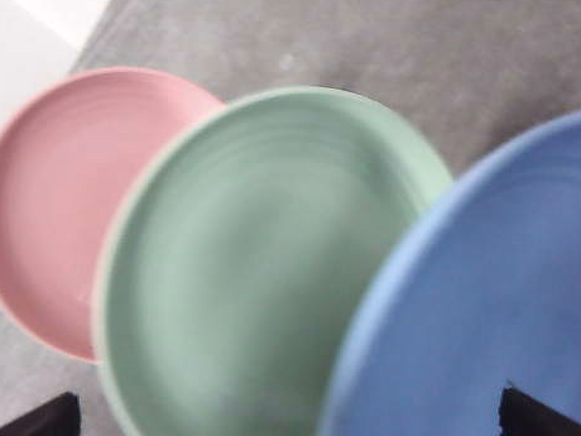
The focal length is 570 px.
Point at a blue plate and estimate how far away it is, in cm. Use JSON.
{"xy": [507, 314], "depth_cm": 18.2}
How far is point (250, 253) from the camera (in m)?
0.27
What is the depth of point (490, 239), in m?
0.16
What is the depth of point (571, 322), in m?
0.20
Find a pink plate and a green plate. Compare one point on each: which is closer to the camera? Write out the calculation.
Pink plate: at (53, 199), depth ≈ 38.4 cm
Green plate: at (243, 288), depth ≈ 27.5 cm
Compare the depths: 27.5 < 38.4
Closer to the camera: green plate
